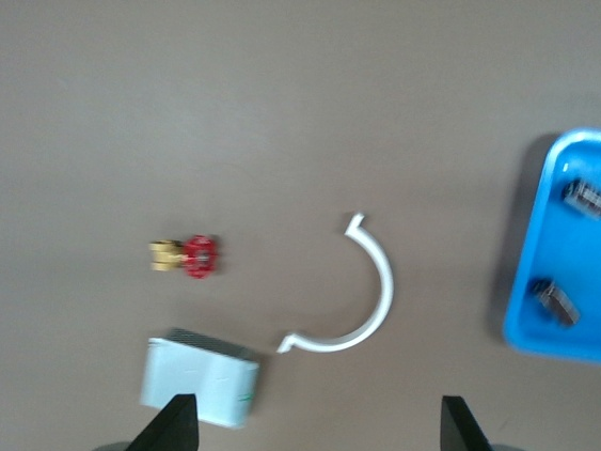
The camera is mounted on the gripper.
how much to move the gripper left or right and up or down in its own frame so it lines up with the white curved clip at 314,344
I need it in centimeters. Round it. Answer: left by 3 centimeters, down by 7 centimeters
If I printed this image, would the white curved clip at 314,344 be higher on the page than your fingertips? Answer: yes
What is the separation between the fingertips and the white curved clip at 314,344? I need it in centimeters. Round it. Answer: around 36 centimeters
